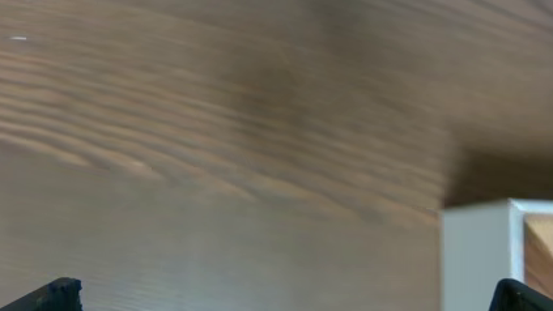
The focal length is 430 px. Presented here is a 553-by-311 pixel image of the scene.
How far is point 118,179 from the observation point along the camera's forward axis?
337mm

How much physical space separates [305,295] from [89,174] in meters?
0.20

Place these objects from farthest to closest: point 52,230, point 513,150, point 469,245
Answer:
1. point 513,150
2. point 52,230
3. point 469,245

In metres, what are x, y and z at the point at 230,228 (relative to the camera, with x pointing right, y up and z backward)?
(-0.036, -0.057, -0.338)

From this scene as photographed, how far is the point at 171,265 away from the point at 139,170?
0.261ft

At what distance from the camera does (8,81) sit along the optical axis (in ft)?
1.13

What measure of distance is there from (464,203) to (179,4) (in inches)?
11.77

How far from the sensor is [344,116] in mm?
363

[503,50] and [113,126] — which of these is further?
[503,50]

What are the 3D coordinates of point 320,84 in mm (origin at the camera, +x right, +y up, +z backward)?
(39, 62, -367)

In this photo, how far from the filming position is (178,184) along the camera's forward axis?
34.0 centimetres

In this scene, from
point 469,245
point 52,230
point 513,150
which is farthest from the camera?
point 513,150

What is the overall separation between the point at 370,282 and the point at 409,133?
130 mm

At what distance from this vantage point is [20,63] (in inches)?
13.68

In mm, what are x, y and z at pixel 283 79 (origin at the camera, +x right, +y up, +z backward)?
(6, 66, -365)

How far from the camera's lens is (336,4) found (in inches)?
15.03

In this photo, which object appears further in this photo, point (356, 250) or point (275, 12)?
point (275, 12)

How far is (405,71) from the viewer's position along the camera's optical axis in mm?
376

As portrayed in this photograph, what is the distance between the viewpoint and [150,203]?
1.102ft

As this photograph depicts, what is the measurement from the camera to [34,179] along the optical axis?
0.33 m

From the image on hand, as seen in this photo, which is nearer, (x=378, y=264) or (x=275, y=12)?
(x=378, y=264)

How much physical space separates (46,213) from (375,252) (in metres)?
0.26

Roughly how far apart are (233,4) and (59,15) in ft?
0.48
